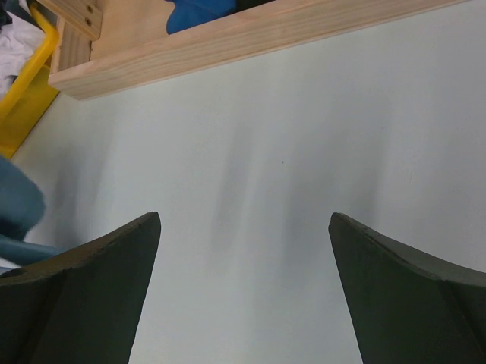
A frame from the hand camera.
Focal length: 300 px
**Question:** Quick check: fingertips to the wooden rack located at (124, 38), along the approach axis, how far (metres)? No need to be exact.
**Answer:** 0.35 metres

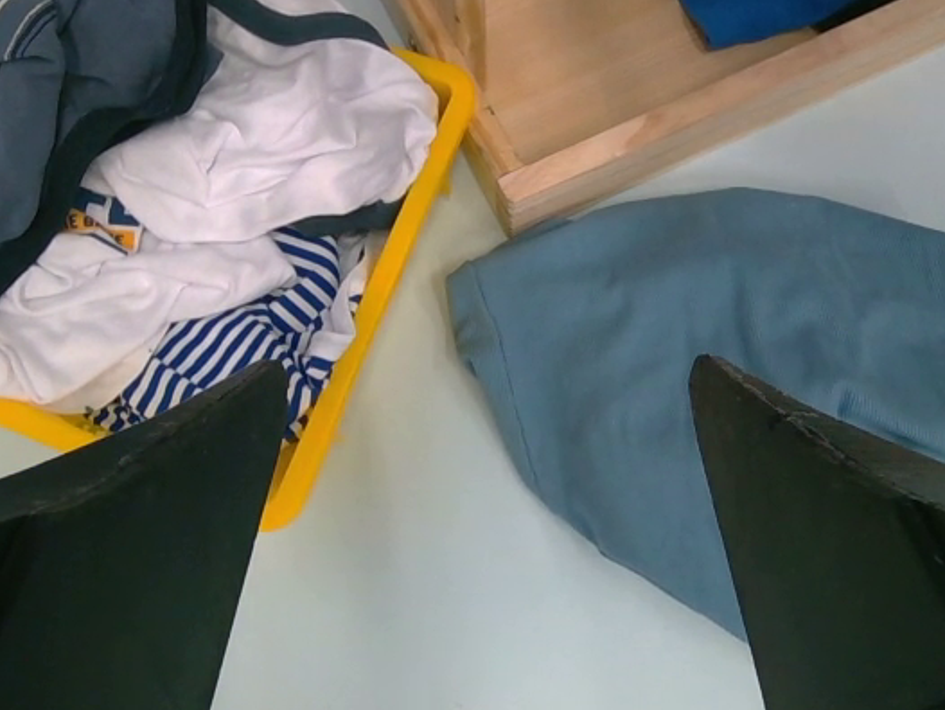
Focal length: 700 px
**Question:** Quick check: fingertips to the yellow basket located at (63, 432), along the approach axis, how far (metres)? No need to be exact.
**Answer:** 0.07 metres

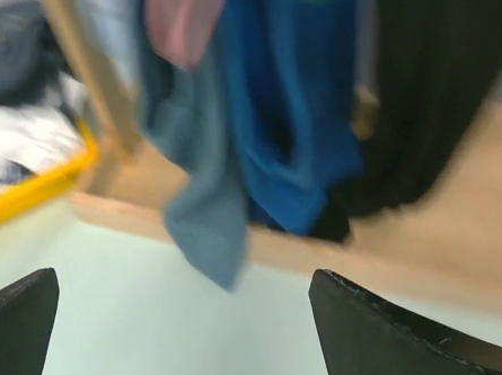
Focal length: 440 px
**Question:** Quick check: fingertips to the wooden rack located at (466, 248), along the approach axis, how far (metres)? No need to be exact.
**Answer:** 0.20 metres

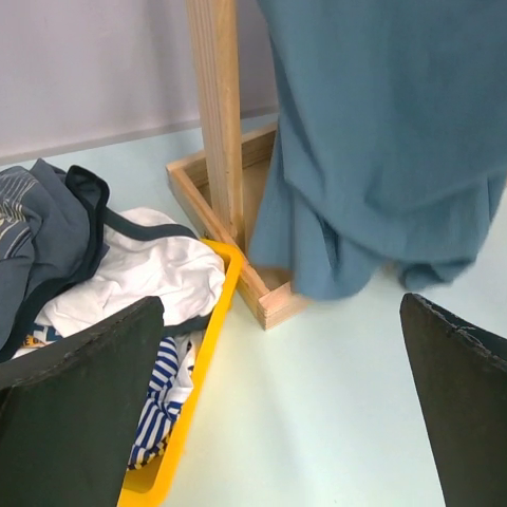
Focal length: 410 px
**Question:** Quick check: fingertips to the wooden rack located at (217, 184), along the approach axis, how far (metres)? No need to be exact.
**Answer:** 0.24 metres

